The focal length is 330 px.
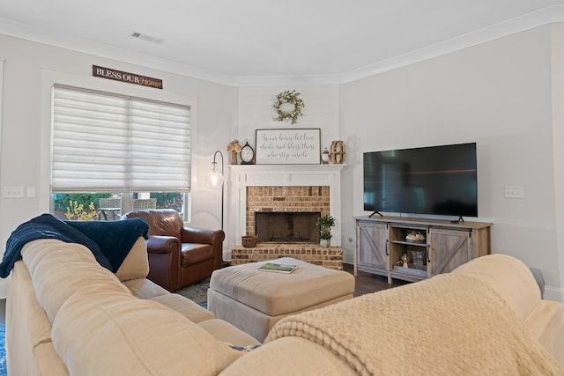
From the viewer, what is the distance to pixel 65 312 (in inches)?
28.1

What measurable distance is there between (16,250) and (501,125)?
13.9 ft

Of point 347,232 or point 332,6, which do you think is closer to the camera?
point 332,6

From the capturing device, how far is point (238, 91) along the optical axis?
5219mm

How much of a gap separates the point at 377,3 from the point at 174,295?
3.10 meters

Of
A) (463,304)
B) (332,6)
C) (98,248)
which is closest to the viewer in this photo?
(463,304)

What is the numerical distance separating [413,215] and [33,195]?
176 inches

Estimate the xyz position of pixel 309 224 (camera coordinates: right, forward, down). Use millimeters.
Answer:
(437, 5117, 569)

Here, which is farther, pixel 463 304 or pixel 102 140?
pixel 102 140

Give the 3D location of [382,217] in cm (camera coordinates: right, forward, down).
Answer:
(128, 414, 38)

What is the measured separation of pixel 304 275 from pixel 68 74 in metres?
3.57

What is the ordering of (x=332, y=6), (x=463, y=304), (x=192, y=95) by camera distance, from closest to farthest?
(x=463, y=304)
(x=332, y=6)
(x=192, y=95)

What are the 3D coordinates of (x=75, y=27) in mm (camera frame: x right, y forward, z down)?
(-2265, 3564, -1758)

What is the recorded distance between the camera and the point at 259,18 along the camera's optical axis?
3.40 m

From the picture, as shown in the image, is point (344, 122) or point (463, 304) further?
point (344, 122)

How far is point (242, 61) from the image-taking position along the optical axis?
4.54 metres

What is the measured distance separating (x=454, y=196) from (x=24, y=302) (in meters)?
3.72

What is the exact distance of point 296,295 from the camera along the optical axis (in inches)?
83.9

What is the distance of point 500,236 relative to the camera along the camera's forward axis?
3512mm

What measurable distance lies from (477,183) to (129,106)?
4297 millimetres

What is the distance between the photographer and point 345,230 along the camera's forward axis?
16.4 ft

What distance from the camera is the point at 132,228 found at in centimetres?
236

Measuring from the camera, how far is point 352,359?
0.46 metres
